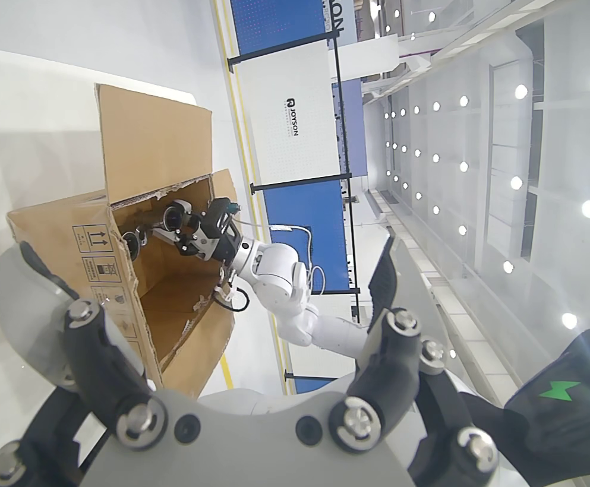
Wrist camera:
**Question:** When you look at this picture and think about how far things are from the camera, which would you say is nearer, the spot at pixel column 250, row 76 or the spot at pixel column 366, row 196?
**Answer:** The spot at pixel column 250, row 76

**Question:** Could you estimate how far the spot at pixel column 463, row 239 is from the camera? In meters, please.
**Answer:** 5.95 metres

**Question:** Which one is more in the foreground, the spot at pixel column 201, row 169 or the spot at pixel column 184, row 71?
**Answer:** The spot at pixel column 201, row 169

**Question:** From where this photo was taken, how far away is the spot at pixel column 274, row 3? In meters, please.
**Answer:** 2.69 metres

